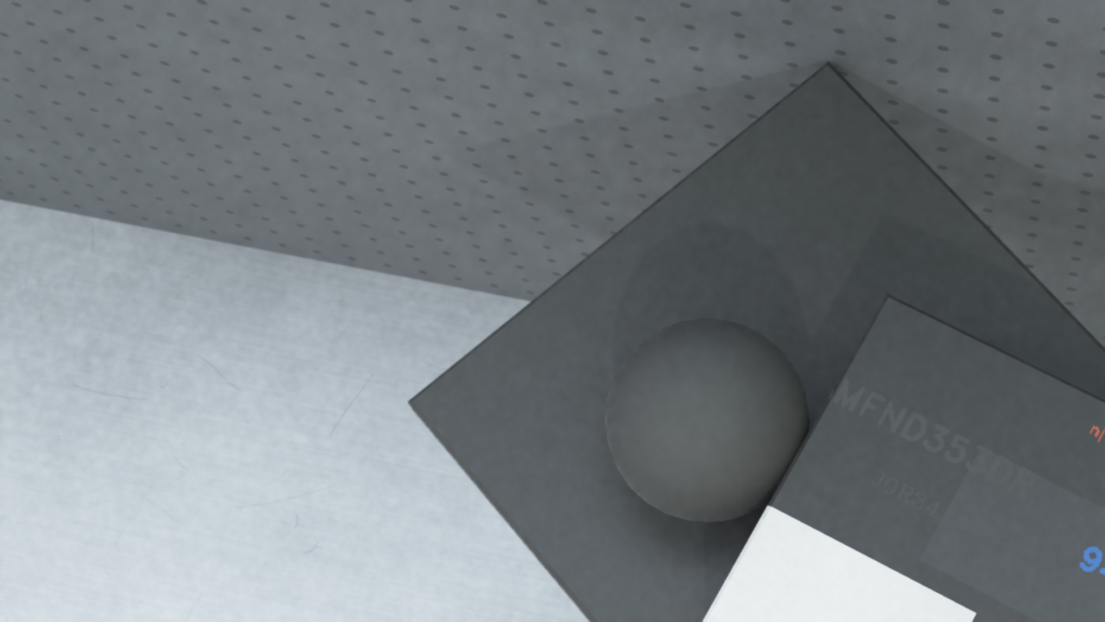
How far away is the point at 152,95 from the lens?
700 millimetres

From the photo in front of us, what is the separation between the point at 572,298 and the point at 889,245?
66 mm

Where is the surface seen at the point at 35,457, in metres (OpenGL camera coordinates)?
(-0.152, -0.043, -0.795)

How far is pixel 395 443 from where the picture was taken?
2.564 ft

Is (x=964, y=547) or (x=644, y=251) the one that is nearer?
(x=964, y=547)

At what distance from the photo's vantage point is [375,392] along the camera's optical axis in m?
0.79

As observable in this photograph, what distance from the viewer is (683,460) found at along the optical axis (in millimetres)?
511

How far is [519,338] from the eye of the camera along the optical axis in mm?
561

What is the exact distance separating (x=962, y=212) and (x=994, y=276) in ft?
0.05

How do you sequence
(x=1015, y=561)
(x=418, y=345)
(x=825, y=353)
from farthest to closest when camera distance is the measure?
(x=418, y=345)
(x=825, y=353)
(x=1015, y=561)

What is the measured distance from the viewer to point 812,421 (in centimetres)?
54.7

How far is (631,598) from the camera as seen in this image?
21.27 inches

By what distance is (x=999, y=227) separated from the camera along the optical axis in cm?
64.3

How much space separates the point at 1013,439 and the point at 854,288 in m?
0.06

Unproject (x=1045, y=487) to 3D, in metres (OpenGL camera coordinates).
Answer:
(0.093, -0.033, -0.508)

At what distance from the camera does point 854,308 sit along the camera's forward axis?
1.817 feet

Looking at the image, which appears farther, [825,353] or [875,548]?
[825,353]

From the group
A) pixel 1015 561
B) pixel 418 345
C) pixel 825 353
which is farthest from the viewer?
pixel 418 345

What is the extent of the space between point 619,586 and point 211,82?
0.670 feet

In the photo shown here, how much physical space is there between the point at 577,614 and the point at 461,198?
126mm

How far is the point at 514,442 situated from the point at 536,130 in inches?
4.89

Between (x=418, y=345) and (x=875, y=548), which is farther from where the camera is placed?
(x=418, y=345)

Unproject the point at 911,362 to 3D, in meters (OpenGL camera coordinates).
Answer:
(0.069, -0.010, -0.520)
